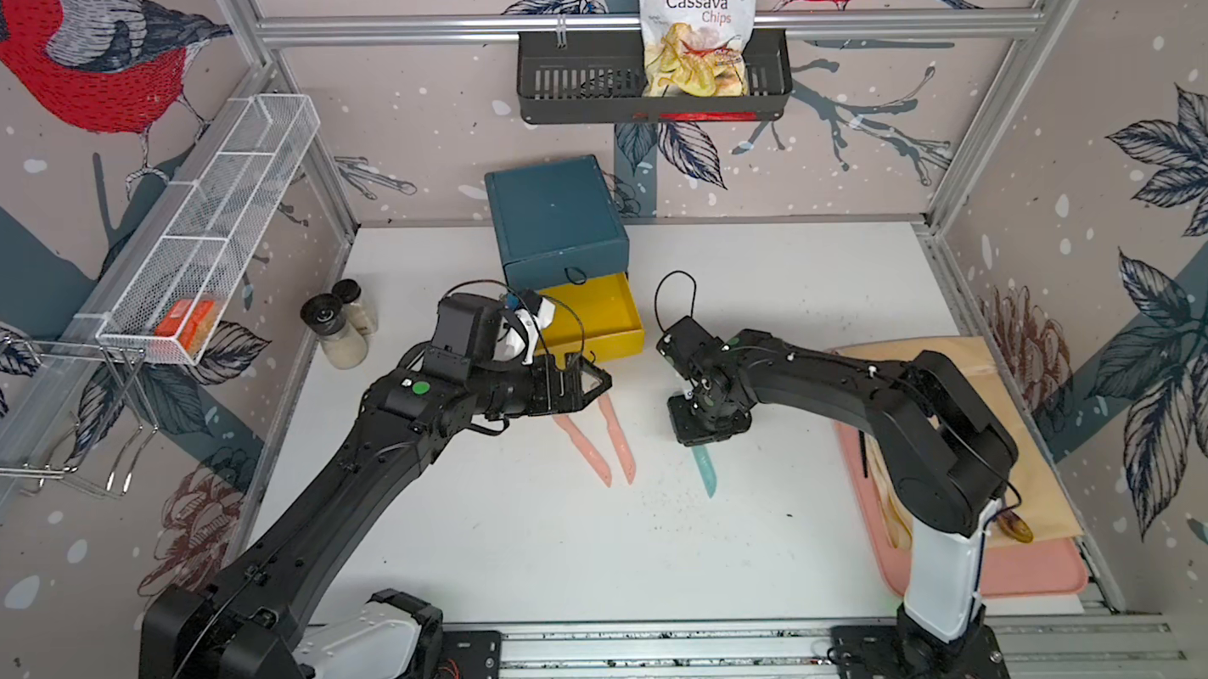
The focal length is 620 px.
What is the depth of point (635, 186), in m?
1.234
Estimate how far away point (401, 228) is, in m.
1.258
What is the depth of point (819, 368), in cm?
60.6
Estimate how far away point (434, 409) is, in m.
0.549
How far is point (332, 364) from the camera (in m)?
1.016
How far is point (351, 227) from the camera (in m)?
1.247
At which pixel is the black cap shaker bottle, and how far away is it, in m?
(343, 347), 0.985 m
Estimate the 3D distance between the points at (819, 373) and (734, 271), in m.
0.560
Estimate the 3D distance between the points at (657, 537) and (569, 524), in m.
0.124
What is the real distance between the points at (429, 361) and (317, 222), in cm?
70.8
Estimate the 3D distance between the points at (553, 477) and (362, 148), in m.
0.695
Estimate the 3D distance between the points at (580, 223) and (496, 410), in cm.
35.0
